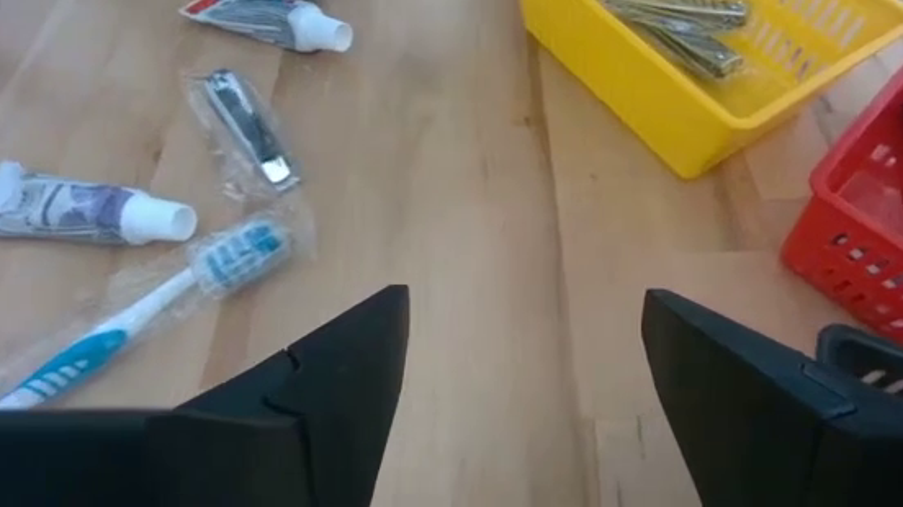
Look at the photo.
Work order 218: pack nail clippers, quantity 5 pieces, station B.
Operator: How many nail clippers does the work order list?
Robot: 5 pieces
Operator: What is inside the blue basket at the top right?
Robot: The basket is yellow, not blue; it holds shiny metal items.
Operator: need to line the fingers up with the toothbrush at x=139, y=319, which way, left or right?
Robot: left
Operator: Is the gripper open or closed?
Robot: It is open.
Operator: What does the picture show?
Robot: A gripper is over a wooden surface with two tubes, a wrapped toothbrush and a wrapped nail clipper on the left, and yellow, red and black baskets on the right.
